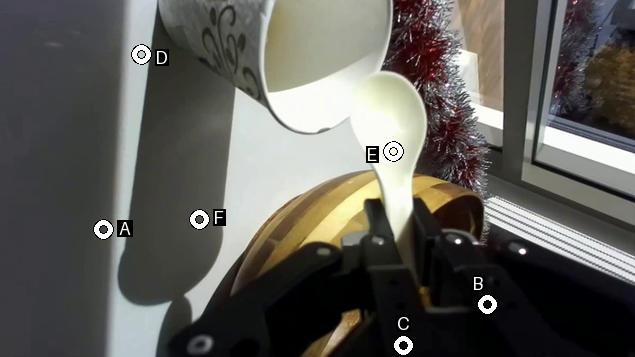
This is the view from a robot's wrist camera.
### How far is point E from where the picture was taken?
0.167 m.

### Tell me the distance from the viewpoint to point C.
0.074 m.

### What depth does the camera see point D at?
0.229 m.

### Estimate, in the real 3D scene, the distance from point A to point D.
0.117 m.

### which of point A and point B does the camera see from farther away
Point A.

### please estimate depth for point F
0.310 m.

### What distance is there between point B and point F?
0.260 m.

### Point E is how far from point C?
0.105 m.

